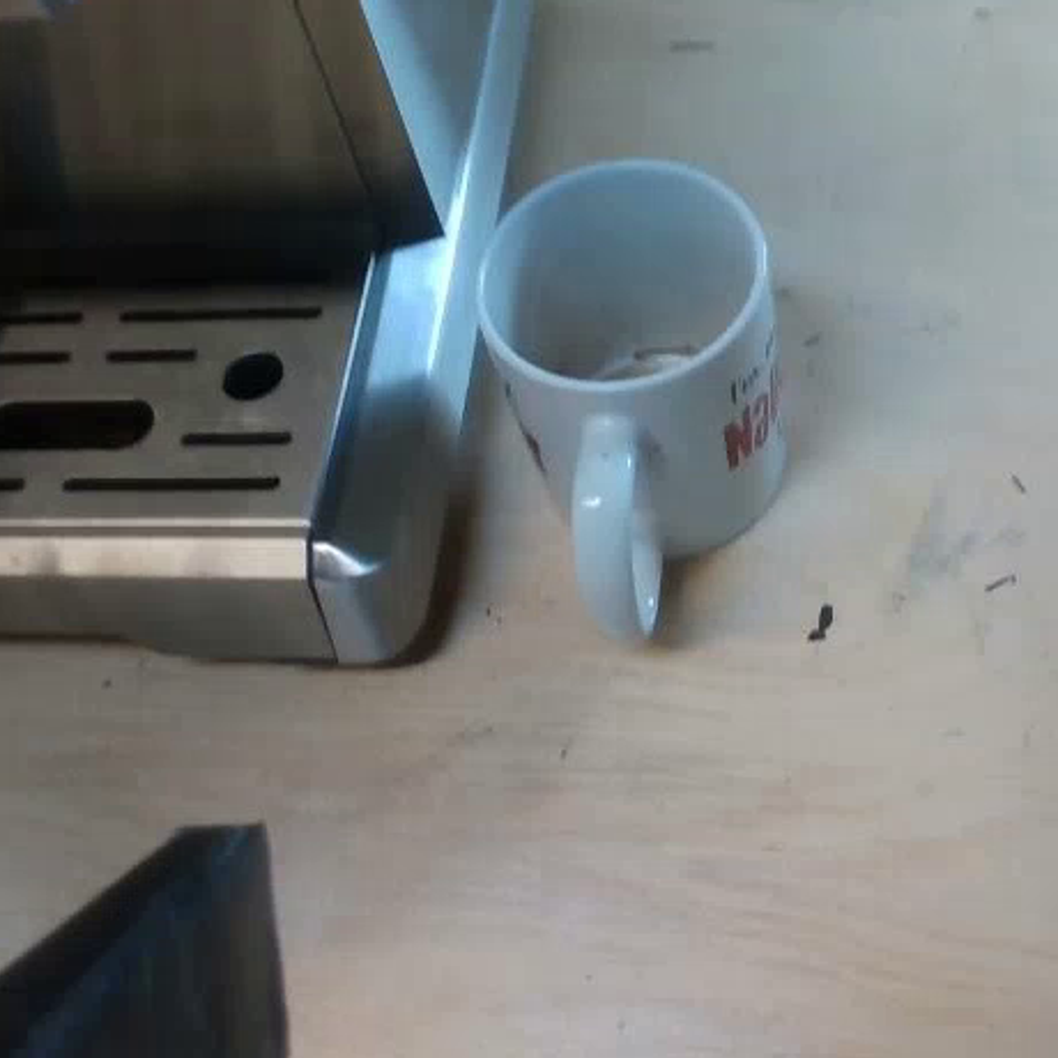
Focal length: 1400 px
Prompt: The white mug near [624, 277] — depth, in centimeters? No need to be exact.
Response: Around 43 cm.

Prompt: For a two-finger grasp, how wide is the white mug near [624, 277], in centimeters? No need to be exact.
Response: The white mug near [624, 277]: about 8 cm.

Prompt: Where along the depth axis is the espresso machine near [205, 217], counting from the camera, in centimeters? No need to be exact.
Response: Somewhere near 46 cm.

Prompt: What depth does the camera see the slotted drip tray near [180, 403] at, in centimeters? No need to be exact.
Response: It's about 43 cm away.

